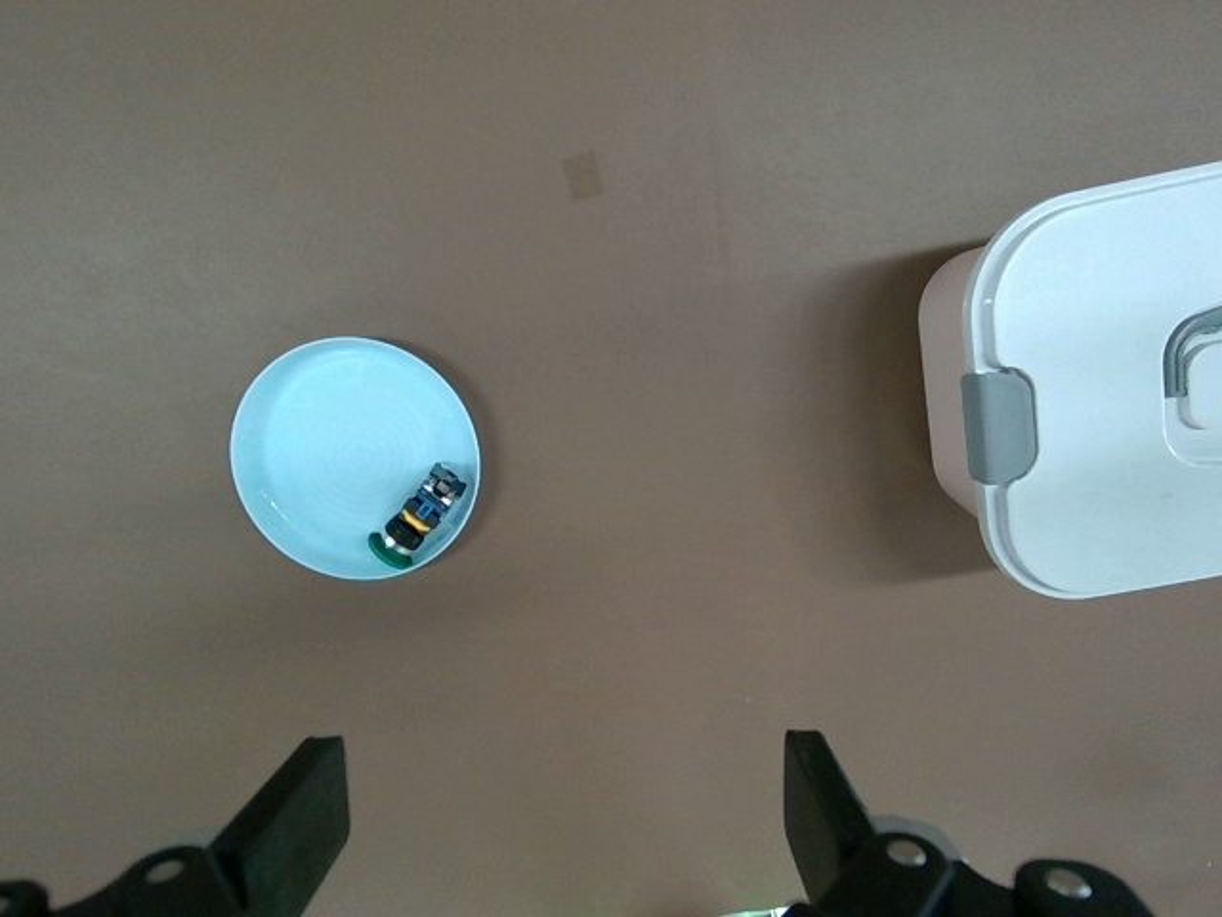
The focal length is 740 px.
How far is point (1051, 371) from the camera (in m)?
0.410
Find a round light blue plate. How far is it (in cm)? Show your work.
Pixel: (346, 425)
Endpoints: (231, 459), (478, 459)
Size in pixels = 478 - 231 = 247 px
Real size ≈ 18.7 cm
Distance from the camera = focal length * real size / size in pixels = 740 * 18.7 / 247 = 56.0 cm
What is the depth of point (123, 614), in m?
0.591
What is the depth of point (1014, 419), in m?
0.415
